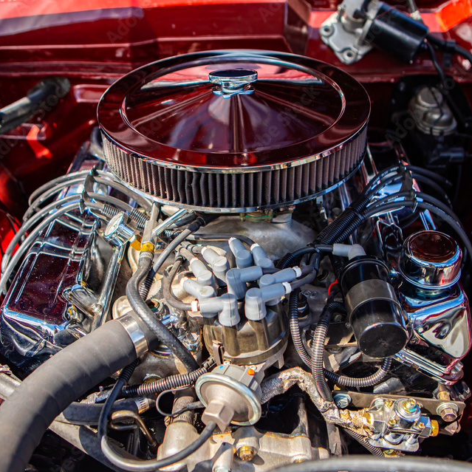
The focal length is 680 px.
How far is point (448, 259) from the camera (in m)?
0.851
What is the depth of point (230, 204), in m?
0.816
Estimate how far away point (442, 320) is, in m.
0.859
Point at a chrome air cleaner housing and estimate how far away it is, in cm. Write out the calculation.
Pixel: (235, 130)
Edges: (102, 130), (366, 125)
Size in pixels = sqrt((366 - 102)**2 + (130 - 125)**2) = 264 px
Physical size ~ 33.2 cm
Depth = focal length * physical size / size in pixels = 680 * 33.2 / 264 = 85.5 cm
